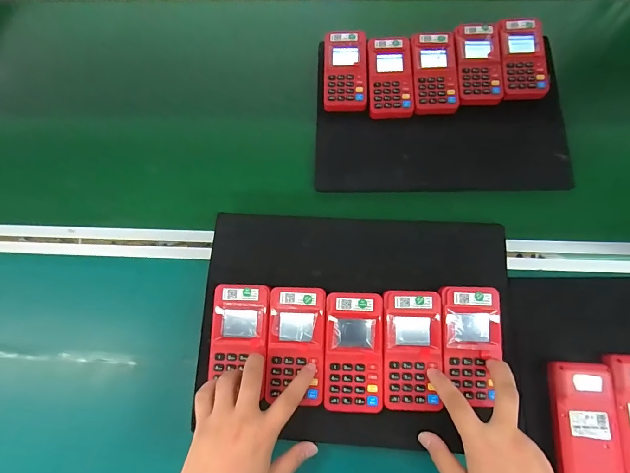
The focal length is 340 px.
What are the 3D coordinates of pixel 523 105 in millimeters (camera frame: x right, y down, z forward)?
(295, -184, 476)

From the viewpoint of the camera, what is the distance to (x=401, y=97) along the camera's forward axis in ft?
1.559

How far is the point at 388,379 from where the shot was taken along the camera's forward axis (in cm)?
34.9

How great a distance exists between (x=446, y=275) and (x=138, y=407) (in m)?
0.887

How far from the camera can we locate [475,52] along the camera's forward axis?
48.1 centimetres

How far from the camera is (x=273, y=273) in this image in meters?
0.402

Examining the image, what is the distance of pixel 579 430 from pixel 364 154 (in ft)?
1.328

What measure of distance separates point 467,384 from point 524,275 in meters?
0.168

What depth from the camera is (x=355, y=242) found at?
1.294ft

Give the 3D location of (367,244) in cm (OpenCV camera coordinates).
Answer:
(6.1, 1.0, 39.6)

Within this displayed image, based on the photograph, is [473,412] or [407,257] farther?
[407,257]

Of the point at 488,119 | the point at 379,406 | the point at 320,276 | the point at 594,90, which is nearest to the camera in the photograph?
the point at 379,406

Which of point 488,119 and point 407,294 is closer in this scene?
point 407,294

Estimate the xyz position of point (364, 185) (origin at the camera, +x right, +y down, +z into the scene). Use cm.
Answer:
(7.0, -7.1, 47.8)

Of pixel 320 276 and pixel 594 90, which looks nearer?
pixel 320 276

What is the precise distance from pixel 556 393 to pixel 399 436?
183 millimetres

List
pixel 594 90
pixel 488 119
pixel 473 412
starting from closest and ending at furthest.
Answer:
pixel 473 412 < pixel 488 119 < pixel 594 90

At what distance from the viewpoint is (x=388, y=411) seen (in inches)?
13.71

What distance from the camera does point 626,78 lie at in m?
0.567

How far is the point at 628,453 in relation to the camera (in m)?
0.336

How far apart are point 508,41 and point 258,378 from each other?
0.545 meters

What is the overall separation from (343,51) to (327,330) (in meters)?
0.389

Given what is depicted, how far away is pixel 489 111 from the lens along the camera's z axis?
0.477 metres
